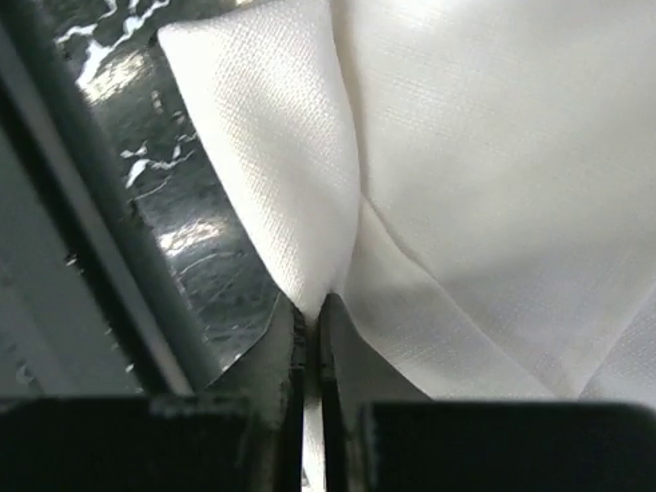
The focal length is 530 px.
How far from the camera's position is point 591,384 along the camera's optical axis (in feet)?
0.458

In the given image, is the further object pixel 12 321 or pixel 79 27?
pixel 12 321

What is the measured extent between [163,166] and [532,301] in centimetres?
11.7

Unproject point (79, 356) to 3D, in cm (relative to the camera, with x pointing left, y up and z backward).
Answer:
(10.5, -4.7, -22.0)

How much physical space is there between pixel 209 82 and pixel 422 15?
5.1cm

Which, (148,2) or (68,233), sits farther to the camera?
(68,233)

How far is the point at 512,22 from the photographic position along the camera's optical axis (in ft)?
0.367

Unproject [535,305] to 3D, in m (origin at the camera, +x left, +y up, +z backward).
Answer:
(-0.053, -0.015, -0.136)

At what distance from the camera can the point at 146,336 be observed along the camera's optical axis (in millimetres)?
208

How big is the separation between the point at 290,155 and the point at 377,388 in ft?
0.206

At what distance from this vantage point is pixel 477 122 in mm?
123

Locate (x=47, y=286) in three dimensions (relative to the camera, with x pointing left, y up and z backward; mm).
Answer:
(114, -17, -210)

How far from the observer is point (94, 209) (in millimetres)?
192

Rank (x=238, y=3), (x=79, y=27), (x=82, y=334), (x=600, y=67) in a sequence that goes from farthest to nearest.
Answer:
(x=82, y=334) → (x=79, y=27) → (x=238, y=3) → (x=600, y=67)

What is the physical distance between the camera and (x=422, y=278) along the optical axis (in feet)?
0.469

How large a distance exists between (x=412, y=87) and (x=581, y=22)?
0.038 m

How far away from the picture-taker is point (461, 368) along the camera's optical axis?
14.9 cm

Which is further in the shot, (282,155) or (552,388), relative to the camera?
(552,388)

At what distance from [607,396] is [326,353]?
88 mm

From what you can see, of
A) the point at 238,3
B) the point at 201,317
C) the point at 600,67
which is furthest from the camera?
the point at 201,317

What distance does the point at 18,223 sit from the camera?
0.202 m

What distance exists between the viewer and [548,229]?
0.417 ft

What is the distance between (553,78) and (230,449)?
10.9 cm
